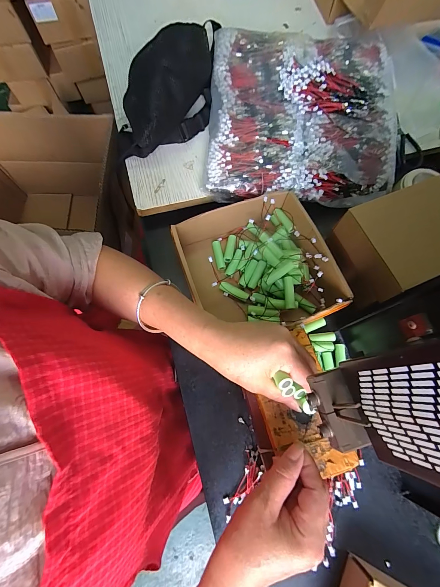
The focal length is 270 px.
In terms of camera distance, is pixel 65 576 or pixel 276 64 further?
pixel 276 64

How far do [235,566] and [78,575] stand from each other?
110 millimetres

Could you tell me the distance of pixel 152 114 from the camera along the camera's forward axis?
409 millimetres

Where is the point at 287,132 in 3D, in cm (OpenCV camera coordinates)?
(10.8, -25.8, 43.8)

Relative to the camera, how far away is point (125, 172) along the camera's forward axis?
0.496m

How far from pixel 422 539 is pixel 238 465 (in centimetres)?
25.0

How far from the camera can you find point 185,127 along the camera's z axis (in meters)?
0.469

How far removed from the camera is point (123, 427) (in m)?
0.236

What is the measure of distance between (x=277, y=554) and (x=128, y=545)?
116mm

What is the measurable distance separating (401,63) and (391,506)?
775 millimetres

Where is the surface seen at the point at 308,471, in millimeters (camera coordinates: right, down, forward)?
(76, 153, 234)

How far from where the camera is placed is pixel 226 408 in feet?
1.263

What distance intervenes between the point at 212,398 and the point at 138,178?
1.242 feet

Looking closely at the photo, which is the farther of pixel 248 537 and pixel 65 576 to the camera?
pixel 248 537

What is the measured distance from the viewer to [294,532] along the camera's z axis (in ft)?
0.684

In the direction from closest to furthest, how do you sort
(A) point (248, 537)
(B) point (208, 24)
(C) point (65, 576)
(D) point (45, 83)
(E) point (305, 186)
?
(C) point (65, 576) → (A) point (248, 537) → (E) point (305, 186) → (B) point (208, 24) → (D) point (45, 83)

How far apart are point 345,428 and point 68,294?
0.963 feet

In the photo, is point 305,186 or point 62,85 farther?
point 62,85

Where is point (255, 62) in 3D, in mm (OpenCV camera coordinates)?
(64, -415, 490)

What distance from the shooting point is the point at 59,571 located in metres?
0.166

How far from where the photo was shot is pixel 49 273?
26.5cm

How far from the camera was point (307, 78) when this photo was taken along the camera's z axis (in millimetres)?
442

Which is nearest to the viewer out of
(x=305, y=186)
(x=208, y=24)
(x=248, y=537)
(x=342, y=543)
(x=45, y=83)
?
(x=248, y=537)
